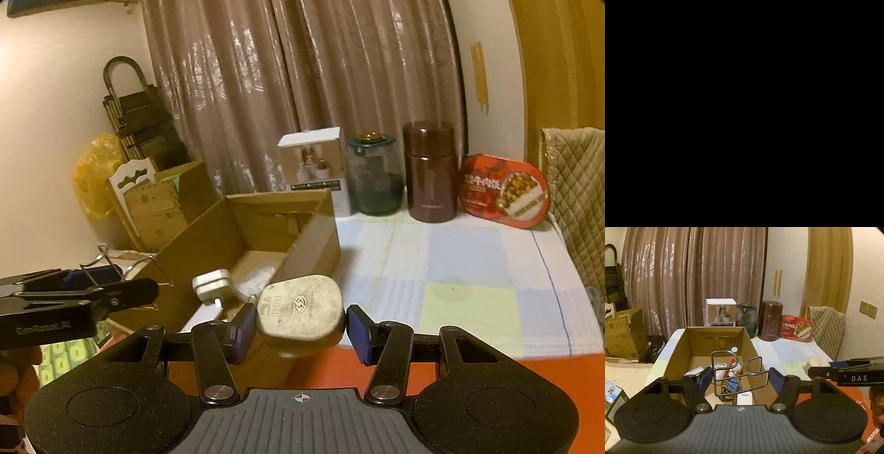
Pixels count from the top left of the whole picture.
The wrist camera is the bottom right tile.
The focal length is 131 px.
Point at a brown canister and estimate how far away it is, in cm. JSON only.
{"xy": [770, 320], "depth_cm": 62.6}
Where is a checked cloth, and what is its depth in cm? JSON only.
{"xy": [788, 352], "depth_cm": 58.2}
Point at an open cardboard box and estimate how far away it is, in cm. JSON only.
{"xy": [682, 349], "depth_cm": 37.3}
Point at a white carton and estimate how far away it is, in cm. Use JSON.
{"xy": [721, 312], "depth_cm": 57.1}
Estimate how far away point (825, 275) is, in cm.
66.7
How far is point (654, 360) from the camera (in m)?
1.245
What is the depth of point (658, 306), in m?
1.365
